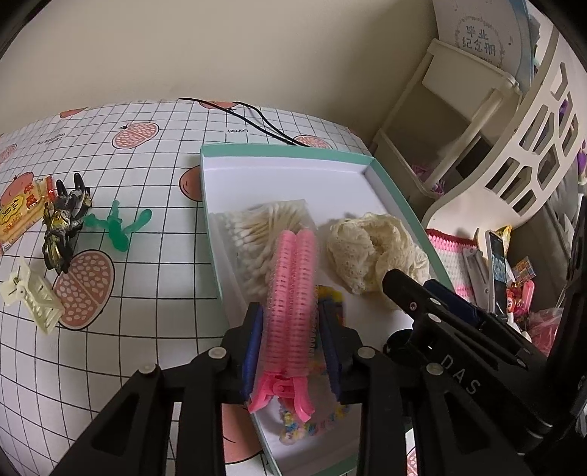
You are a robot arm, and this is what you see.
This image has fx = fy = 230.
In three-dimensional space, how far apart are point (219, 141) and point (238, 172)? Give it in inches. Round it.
~3 in
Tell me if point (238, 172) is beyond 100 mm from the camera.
yes
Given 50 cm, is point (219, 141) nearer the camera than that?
yes
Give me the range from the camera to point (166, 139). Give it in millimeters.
It's roughly 237 mm from the lens.
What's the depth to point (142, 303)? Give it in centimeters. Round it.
I'd estimate 13 cm.
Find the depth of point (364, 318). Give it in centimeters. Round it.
Close to 18 cm.
